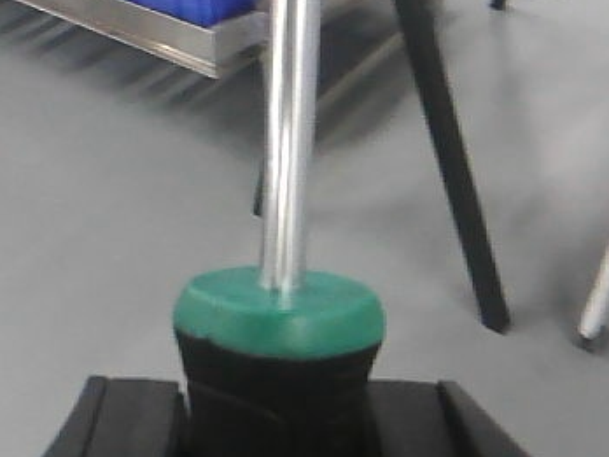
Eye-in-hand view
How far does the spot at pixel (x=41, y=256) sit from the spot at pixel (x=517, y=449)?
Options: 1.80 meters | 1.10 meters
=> 1.80 meters
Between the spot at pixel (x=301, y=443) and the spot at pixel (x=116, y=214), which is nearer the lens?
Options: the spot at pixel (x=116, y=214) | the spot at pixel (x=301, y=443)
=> the spot at pixel (x=301, y=443)
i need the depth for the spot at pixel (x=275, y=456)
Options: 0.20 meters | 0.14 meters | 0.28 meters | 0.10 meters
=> 0.10 meters
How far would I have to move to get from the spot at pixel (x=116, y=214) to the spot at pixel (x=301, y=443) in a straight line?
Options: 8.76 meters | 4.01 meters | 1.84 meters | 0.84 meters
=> 1.84 meters
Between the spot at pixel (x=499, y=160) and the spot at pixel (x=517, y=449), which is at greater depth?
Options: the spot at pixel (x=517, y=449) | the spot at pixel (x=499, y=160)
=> the spot at pixel (x=499, y=160)
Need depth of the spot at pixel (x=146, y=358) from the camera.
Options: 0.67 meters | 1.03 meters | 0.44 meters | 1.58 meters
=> 1.58 meters
